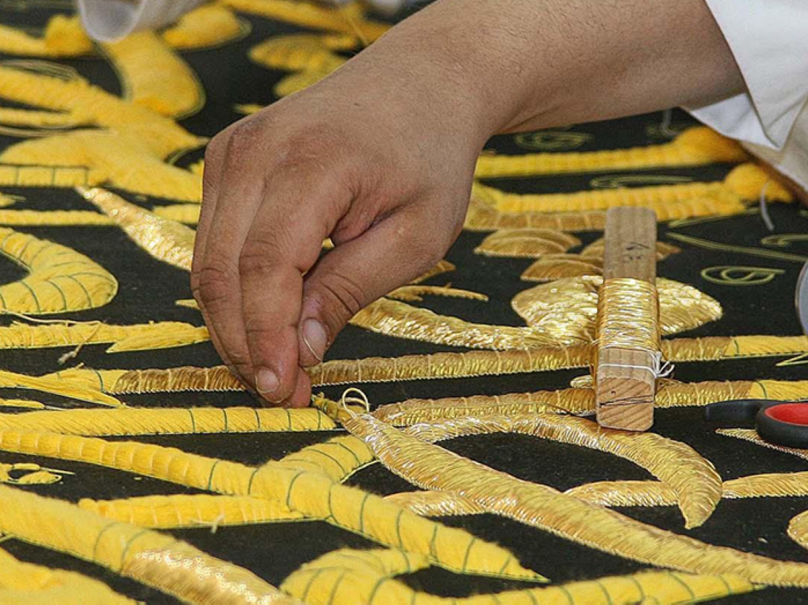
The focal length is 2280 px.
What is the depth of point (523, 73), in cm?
90.2
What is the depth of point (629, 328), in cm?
87.9
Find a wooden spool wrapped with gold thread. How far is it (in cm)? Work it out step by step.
Location: (627, 322)
Endpoints: (624, 426), (630, 207)
Span in the image = sqrt((630 - 624)^2 + (426 - 207)^2) = 219 px
Real span ≈ 8.5 cm
Depth = focal length * real span / span in the image = 2280 * 8.5 / 219 = 88.5 cm
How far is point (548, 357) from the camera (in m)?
0.907
